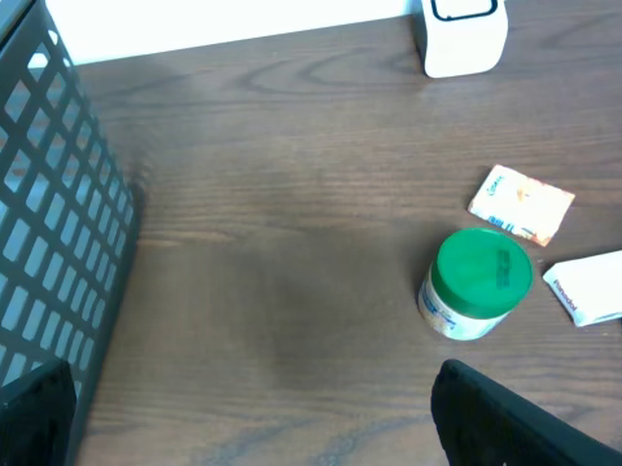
the green-lidded jar @ column 476, row 285 range from camera (inches) = 12.0
the long white package @ column 605, row 285 range from camera (inches) = 13.6
L/R of the long white package @ column 605, row 285 w.r.t. gripper = right
